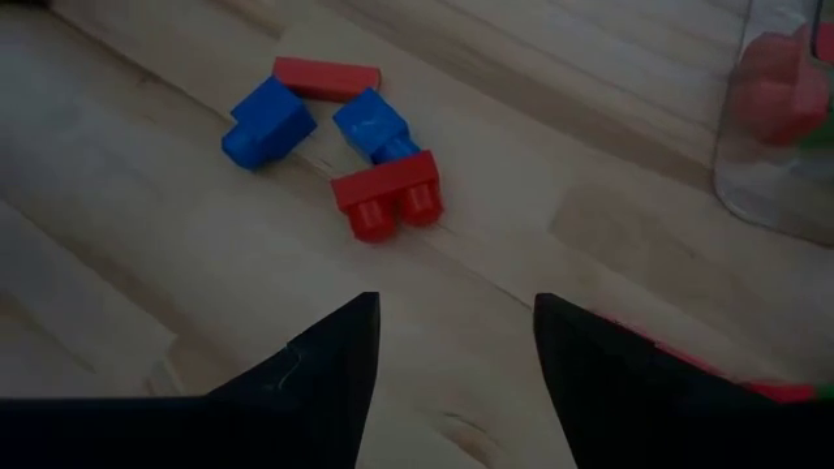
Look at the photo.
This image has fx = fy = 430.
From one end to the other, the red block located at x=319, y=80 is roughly 0.075 metres.
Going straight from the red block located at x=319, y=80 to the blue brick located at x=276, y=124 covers 0.050 metres.
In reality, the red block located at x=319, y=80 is 0.026 metres wide.
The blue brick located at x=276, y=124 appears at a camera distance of 0.271 metres.
